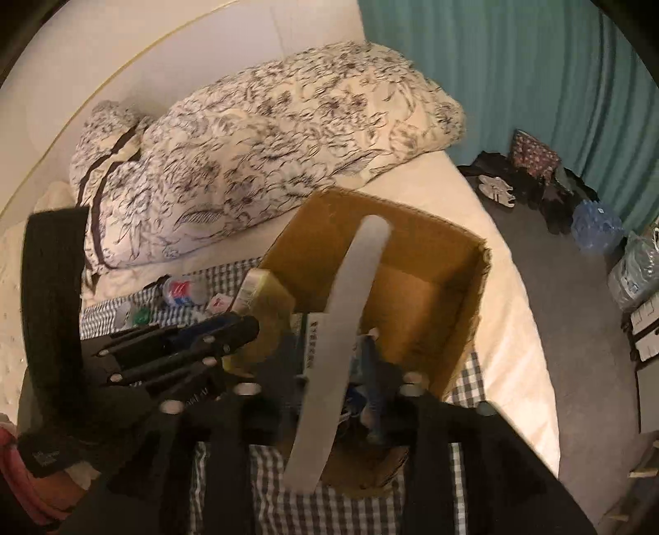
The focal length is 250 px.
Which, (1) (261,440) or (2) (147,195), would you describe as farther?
(2) (147,195)

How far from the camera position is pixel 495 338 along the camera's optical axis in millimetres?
306

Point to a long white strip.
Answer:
[350, 329]

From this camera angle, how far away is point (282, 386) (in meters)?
0.079

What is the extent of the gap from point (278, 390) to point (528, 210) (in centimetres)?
172.2

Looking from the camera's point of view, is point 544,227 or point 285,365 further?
point 544,227

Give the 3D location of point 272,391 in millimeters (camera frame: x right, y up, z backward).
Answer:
(-18, -40, -76)

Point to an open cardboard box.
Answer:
(437, 264)

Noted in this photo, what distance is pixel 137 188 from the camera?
0.500 meters

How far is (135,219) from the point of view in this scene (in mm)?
472

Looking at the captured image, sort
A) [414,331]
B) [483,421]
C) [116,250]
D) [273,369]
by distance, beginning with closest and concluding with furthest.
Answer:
[483,421] → [273,369] → [414,331] → [116,250]

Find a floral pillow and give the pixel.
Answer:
[268,136]

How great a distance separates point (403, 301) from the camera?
332 mm

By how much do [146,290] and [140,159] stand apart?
398mm

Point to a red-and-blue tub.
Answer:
(183, 290)

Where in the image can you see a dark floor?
(577,329)

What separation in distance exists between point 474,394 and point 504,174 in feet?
5.617

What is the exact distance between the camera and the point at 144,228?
474mm

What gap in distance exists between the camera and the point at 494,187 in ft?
4.266

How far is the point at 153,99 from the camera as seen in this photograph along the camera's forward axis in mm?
692

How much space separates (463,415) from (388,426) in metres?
0.026

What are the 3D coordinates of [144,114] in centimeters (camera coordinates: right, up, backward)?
(-79.0, 67.1, -71.7)
